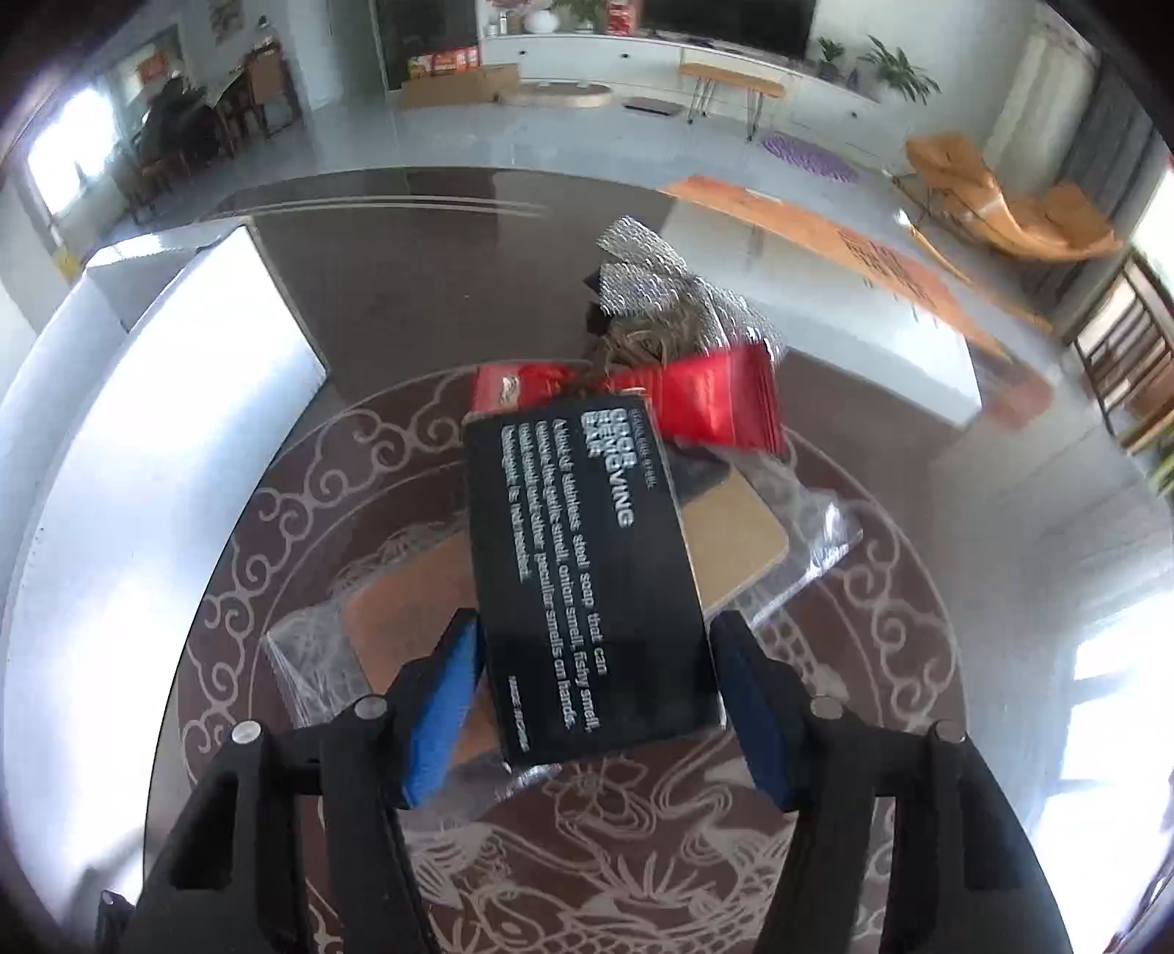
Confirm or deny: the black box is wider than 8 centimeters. no
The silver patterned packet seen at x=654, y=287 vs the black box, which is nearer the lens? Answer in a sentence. I'd say the black box.
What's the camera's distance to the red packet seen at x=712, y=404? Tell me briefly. Approximately 14.4 centimeters.
